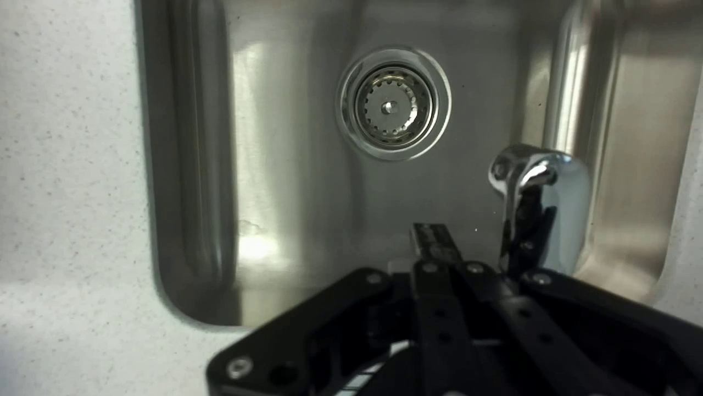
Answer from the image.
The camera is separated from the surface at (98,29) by 9.3 in.
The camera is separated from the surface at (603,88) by 15.4 in.
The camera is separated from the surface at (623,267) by 15.3 in.
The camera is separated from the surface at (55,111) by 9.6 in.
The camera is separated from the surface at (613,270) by 15.7 in.
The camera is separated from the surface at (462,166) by 17.3 in.
